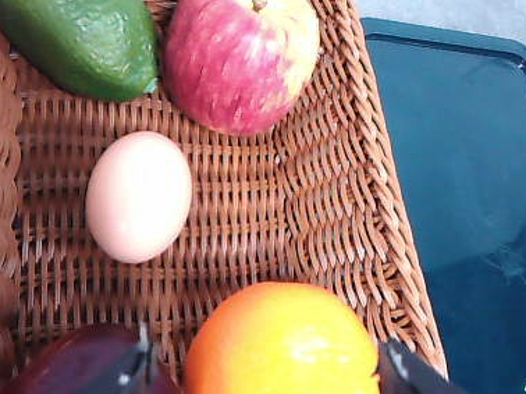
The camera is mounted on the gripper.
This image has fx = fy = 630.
* **width across the egg:** 43 millimeters
* **proximity winner the dark red fruit vs the avocado:** The dark red fruit
* **est. distance the red apple at (238, 48) to the egg at (139, 195):** 76 millimeters
